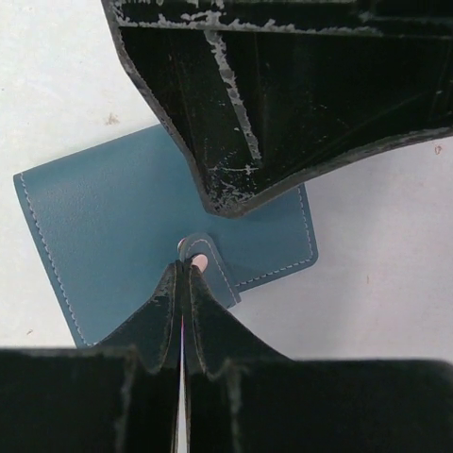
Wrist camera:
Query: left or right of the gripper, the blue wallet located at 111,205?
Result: Left, I think.
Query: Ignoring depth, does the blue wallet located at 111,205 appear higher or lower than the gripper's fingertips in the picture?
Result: In the picture, the blue wallet located at 111,205 appears higher than the gripper's fingertips.
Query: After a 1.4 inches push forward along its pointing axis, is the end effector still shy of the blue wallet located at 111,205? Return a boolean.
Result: False
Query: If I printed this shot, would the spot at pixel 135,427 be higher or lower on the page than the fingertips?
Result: In the shot, the spot at pixel 135,427 appears lower than the fingertips.
